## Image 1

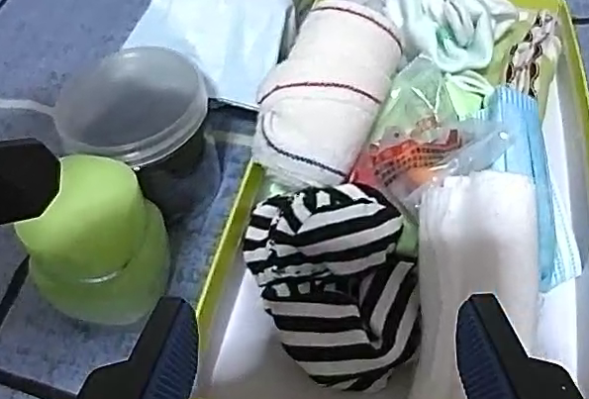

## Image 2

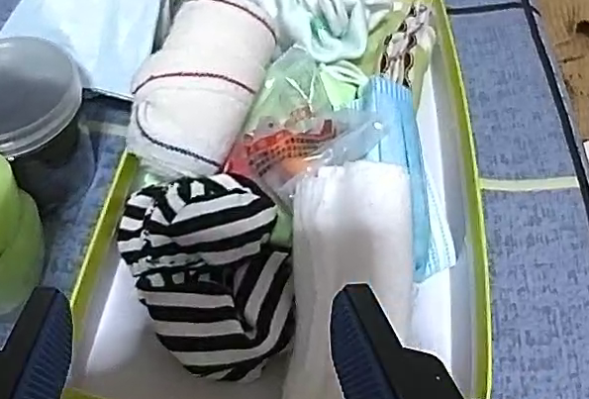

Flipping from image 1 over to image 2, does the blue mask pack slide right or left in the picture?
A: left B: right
A
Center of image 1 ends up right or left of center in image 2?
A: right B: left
B
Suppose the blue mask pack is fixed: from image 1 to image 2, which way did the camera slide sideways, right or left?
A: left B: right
B
